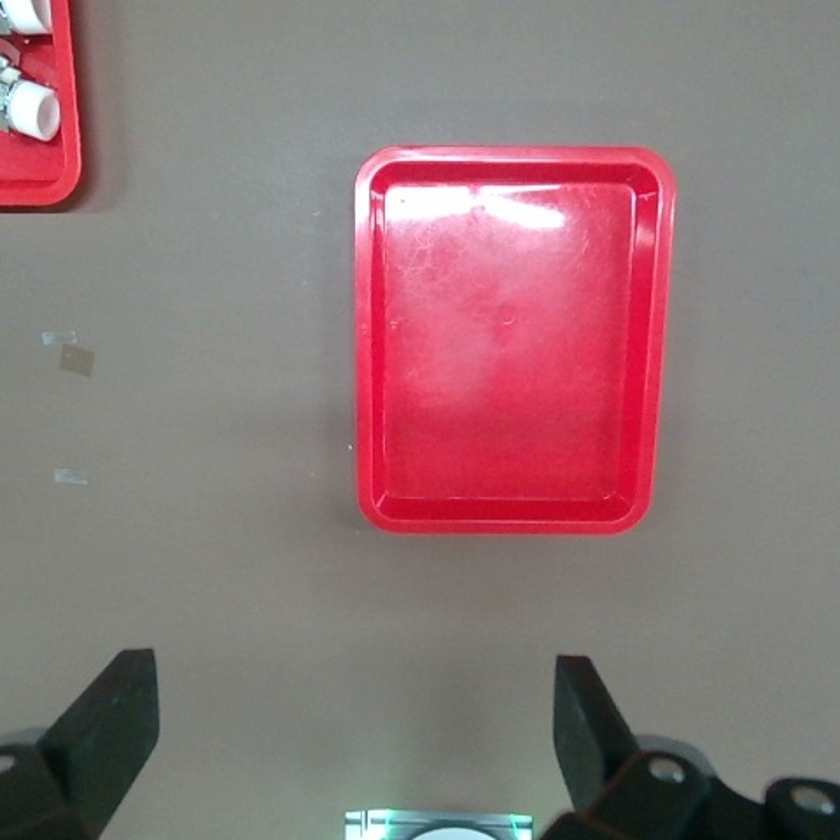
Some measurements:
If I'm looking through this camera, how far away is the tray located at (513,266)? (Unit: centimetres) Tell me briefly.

In this image, the depth of the tray located at (513,266) is roughly 59.3cm.

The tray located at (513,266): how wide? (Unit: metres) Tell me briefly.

Edge to edge, the tray located at (513,266) spans 0.264m.

